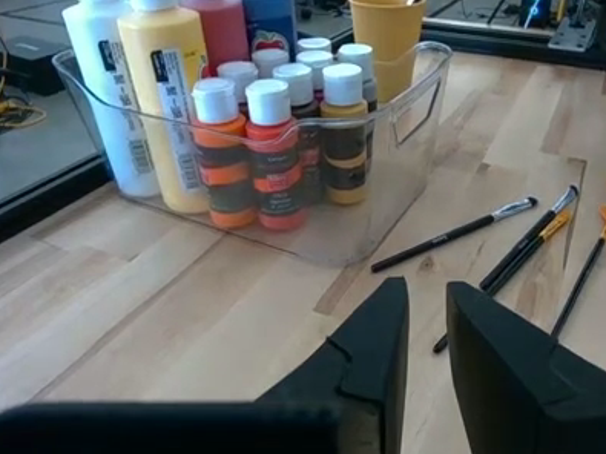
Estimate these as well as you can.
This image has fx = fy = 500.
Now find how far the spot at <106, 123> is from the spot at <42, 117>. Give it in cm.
275.0 centimetres.
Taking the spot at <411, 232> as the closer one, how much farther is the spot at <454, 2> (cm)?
264.2 centimetres.
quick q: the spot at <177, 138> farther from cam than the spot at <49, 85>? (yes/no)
No.
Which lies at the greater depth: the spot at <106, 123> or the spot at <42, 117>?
The spot at <42, 117>.
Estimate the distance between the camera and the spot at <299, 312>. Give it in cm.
28.9 centimetres.
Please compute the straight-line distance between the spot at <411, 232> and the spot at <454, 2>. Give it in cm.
313.2 centimetres.
